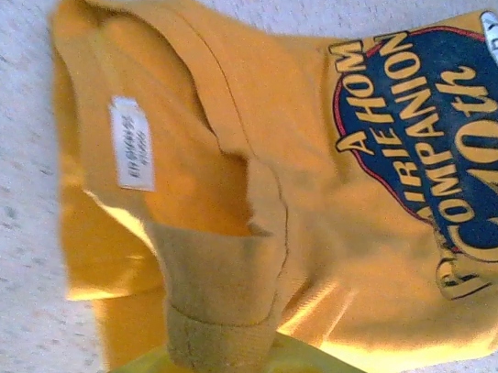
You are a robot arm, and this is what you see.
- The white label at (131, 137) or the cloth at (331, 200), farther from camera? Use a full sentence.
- From the camera's viewpoint, the farther of the white label at (131, 137) and the cloth at (331, 200) is the cloth.
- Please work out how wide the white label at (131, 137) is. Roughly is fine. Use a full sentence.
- Edge to edge, the white label at (131, 137) spans 2 centimeters.
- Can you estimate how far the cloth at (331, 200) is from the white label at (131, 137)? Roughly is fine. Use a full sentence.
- The estimated distance from the cloth at (331, 200) to the white label at (131, 137) is 12 centimeters.
